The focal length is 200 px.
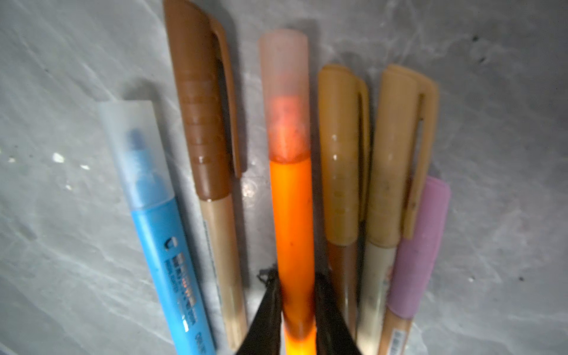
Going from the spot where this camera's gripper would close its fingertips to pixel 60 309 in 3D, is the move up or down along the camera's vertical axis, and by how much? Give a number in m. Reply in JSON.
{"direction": "down", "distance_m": 0.019}

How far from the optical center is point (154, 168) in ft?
0.242

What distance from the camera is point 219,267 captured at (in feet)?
0.272

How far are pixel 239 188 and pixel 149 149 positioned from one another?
0.115ft

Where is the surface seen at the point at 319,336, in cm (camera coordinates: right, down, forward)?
(0.9, 5.1, 6.7)

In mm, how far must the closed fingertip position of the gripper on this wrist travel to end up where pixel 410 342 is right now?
70

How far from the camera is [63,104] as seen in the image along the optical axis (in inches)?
2.99

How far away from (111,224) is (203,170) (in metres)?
0.062

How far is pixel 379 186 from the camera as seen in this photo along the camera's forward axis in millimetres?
68

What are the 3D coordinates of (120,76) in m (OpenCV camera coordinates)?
(-0.063, -0.033, 0.072)

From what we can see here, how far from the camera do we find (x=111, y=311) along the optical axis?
4.22 inches

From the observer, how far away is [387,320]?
0.290 ft

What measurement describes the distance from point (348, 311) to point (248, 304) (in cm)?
5.0

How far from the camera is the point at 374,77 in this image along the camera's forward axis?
69 millimetres

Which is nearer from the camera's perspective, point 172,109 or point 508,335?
point 172,109

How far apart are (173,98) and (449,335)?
165 mm

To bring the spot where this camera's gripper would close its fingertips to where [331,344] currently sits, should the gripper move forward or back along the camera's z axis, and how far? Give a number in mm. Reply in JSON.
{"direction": "back", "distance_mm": 37}

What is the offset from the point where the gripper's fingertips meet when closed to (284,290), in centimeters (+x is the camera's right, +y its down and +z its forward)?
(-0.4, -0.8, -1.7)

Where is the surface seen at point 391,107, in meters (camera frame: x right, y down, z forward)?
(0.030, -0.018, 0.060)

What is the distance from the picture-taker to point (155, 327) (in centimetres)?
11.0

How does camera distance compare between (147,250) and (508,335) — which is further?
(508,335)

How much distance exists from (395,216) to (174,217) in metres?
0.084

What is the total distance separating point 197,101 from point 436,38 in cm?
7.9

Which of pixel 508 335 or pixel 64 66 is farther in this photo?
pixel 508 335

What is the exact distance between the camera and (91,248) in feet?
0.314
